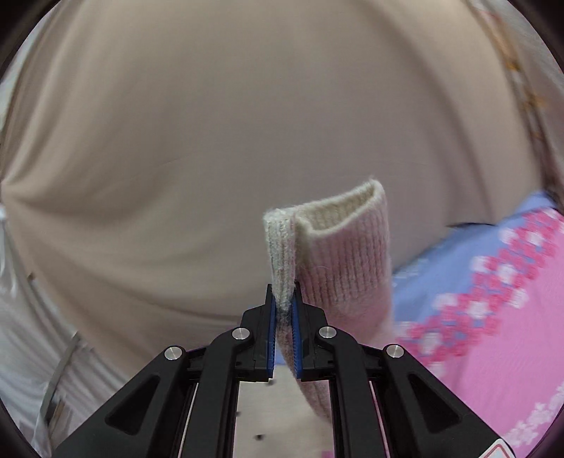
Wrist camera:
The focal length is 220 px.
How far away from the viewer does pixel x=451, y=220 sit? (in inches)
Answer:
13.1 in.
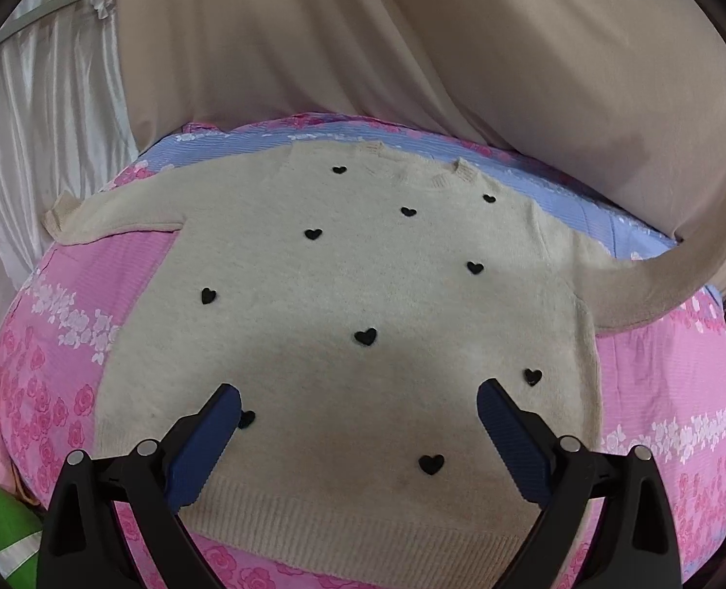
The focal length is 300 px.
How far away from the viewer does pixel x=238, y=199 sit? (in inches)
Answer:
14.2 in.
